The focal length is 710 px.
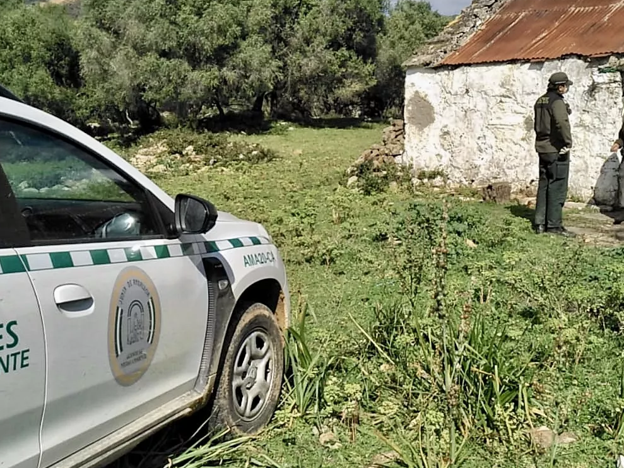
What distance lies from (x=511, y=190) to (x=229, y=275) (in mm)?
9321

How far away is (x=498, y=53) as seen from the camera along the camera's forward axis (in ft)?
40.3

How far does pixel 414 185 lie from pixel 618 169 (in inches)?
154

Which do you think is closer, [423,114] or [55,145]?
[55,145]

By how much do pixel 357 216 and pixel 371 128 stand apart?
19181 mm

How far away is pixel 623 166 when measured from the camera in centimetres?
964

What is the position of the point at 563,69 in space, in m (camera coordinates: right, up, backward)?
(4.11, 2.69, -11.26)

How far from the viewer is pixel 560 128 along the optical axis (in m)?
8.47

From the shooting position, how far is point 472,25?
45.5 ft

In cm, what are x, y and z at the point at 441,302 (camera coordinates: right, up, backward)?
(77, -41, -416)

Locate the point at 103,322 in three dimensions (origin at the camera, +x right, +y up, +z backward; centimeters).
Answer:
(-76, -32, -265)

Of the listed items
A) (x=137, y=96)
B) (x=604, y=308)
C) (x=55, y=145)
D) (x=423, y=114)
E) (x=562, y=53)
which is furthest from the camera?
(x=137, y=96)

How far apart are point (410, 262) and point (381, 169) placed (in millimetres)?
8991

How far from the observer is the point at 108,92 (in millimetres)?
24298

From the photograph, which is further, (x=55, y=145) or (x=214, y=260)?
(x=214, y=260)

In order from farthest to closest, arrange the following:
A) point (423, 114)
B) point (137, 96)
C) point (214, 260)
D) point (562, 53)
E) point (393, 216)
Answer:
point (137, 96), point (423, 114), point (562, 53), point (393, 216), point (214, 260)

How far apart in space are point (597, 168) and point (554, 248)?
3.91 meters

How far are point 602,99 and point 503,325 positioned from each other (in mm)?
7499

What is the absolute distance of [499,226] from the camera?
855 centimetres

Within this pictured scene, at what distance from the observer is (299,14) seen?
1155 inches

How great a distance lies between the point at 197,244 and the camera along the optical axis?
11.1ft

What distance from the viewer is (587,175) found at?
11.2 metres

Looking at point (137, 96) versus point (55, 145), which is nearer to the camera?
point (55, 145)
